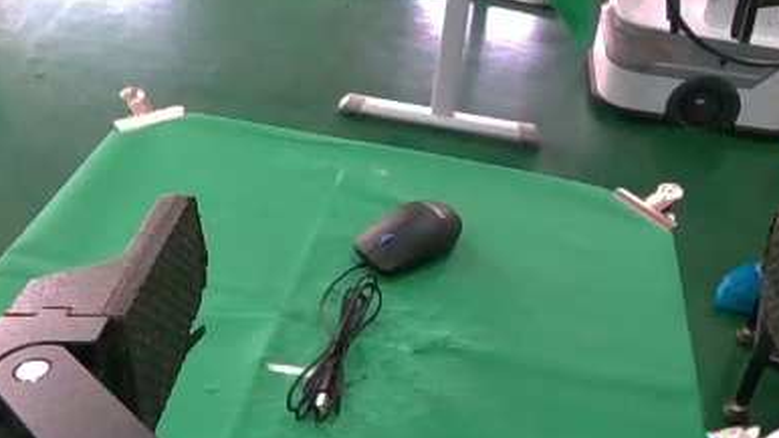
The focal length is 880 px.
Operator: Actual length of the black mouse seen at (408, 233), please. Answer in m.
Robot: approximately 0.096 metres
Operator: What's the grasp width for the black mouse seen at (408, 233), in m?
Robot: approximately 0.057 metres
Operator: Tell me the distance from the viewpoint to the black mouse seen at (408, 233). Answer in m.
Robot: approximately 0.764 metres
